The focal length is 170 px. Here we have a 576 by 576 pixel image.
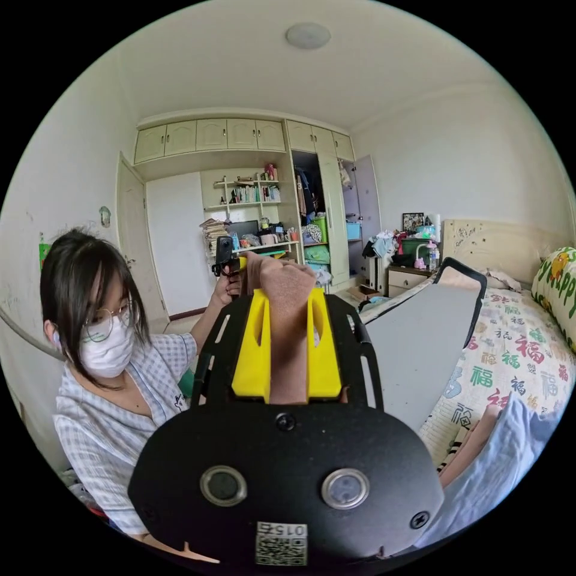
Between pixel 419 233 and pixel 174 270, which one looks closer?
pixel 419 233

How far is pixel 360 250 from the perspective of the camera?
2939 millimetres

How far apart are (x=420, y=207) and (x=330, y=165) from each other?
4.994ft

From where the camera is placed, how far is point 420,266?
63.64 inches

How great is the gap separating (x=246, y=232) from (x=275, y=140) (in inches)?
58.83

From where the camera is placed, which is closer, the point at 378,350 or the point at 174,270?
the point at 378,350

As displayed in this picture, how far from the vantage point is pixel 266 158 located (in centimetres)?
212.1

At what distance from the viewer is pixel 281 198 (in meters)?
2.48

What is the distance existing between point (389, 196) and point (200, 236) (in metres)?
3.01

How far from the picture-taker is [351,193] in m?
2.67

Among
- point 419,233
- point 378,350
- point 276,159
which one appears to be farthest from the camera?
point 276,159

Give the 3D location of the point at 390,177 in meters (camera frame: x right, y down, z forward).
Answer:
(1.556, -1.705, 1.933)

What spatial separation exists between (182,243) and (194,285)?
27.26 inches

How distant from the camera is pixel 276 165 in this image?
2308 mm

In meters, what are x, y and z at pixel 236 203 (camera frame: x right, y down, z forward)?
(-0.781, -1.317, 2.274)

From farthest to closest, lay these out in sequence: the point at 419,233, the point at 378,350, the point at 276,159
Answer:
the point at 276,159, the point at 419,233, the point at 378,350

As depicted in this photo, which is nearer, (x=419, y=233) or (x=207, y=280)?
(x=419, y=233)

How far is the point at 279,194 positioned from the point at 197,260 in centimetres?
169.0

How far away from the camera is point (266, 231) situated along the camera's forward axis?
224.1cm

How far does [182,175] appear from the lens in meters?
1.97

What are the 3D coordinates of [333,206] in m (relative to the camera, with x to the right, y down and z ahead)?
(0.715, -1.316, 2.403)

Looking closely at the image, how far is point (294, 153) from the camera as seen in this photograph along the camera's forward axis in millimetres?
2046

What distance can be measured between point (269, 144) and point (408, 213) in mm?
2242
